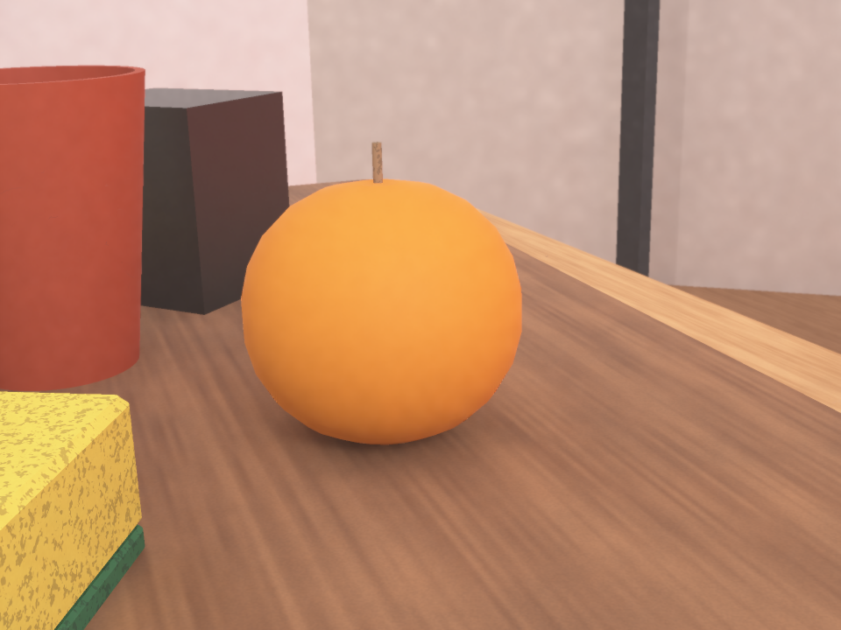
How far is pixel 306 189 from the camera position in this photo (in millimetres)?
639

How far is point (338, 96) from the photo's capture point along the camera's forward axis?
304.4cm

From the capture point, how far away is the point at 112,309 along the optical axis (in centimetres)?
33.1

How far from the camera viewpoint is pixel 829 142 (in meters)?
2.661

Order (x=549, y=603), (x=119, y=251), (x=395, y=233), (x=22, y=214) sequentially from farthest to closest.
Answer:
(x=119, y=251) → (x=22, y=214) → (x=395, y=233) → (x=549, y=603)

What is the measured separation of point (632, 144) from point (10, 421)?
2.392m

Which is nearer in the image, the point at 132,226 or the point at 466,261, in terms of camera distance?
the point at 466,261

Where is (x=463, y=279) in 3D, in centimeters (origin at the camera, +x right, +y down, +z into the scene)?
(1.0, -0.8, 25.4)

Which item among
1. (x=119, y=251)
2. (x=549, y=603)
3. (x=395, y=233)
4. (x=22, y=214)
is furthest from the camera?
(x=119, y=251)

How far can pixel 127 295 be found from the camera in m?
0.336

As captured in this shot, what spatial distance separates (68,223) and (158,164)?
84 millimetres

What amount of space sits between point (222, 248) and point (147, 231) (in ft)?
0.093

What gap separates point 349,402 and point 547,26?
2683 mm

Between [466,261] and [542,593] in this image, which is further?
[466,261]

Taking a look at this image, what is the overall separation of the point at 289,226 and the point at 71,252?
8.7 centimetres

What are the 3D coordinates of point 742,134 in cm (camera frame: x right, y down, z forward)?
(81.7, -45.9, 272.2)

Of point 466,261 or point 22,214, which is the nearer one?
point 466,261

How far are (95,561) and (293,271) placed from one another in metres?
0.081

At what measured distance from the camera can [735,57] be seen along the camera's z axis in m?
2.674

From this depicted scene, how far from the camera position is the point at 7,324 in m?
0.319

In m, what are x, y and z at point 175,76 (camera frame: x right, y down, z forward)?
(-0.185, -0.180, 0.809)

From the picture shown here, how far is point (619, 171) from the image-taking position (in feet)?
8.391

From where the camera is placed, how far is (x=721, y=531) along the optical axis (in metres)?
0.235
